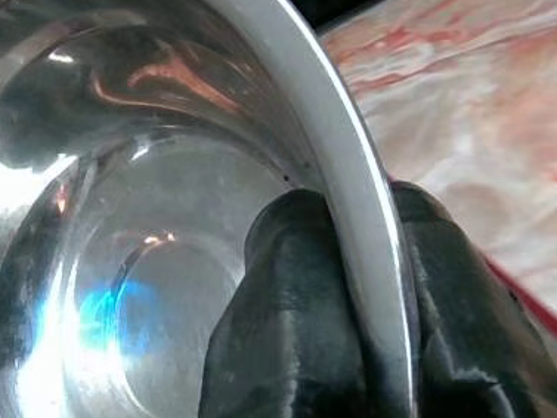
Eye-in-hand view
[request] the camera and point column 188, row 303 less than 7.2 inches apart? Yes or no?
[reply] Yes
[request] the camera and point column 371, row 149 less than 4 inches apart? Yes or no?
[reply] Yes
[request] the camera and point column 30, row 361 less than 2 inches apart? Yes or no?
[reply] No
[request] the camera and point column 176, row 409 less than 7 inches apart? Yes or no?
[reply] Yes
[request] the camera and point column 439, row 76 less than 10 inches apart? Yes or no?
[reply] No
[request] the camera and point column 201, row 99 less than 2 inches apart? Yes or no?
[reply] No
